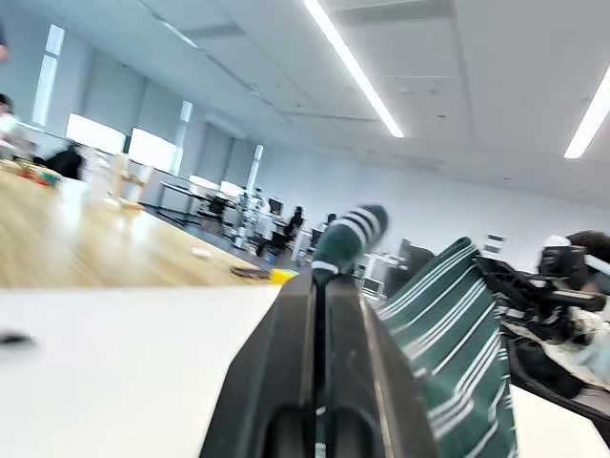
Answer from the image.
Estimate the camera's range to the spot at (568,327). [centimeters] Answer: 36.3 cm
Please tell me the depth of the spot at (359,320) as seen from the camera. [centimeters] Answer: 6.7 cm
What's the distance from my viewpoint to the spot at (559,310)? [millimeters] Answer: 356 mm
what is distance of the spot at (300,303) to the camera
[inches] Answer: 2.8 in
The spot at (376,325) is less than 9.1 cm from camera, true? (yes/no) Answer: yes
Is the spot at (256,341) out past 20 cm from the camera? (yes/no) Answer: no
